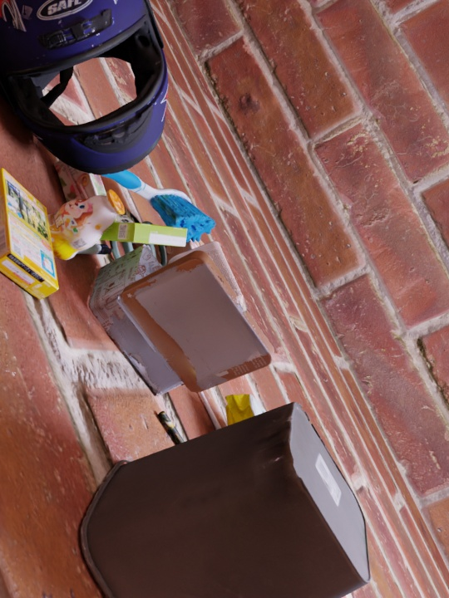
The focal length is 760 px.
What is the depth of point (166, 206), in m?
1.173
